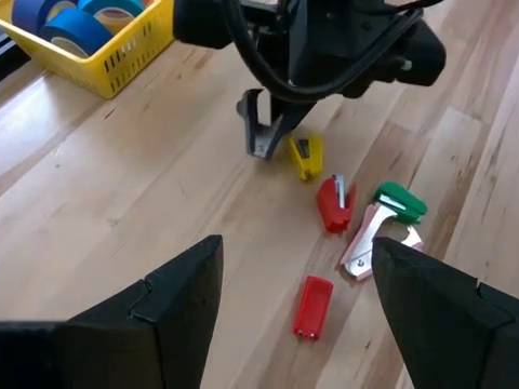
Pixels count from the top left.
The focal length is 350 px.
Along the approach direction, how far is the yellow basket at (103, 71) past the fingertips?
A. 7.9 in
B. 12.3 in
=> A.
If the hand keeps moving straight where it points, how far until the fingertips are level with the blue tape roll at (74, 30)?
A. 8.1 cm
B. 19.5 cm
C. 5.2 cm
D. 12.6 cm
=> B.
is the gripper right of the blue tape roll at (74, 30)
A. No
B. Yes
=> B.
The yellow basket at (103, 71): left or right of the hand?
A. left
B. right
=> A.
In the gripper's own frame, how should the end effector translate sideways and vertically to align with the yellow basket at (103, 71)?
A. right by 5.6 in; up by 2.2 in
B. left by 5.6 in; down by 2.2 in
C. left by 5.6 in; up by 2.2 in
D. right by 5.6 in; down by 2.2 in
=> C.
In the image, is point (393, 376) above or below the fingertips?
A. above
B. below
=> B.
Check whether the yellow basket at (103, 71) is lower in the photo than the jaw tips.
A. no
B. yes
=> A.
